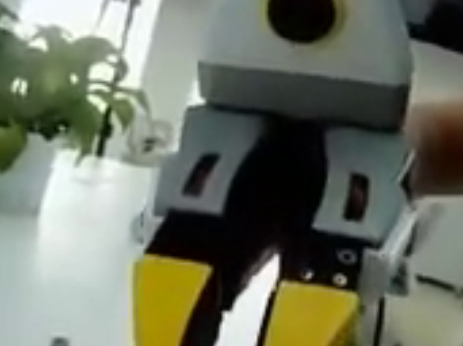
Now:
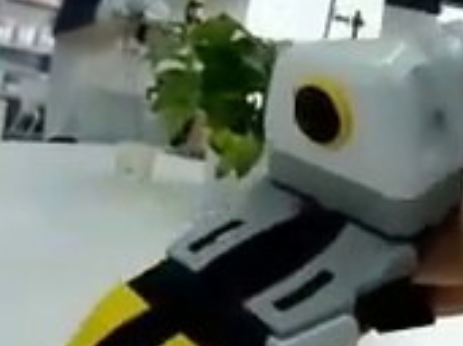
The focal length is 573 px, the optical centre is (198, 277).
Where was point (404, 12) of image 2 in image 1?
out of view
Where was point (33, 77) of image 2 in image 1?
out of view
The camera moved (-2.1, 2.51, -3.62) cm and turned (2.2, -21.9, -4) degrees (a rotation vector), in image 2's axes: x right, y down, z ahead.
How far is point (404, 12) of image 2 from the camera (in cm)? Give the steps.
Same point in image 1: out of view, so can't triangulate
Depth by eye ≈ 482.9 cm
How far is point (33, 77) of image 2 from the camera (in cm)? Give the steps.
Same point in image 1: out of view, so can't triangulate
Depth by eye ≈ 508.6 cm
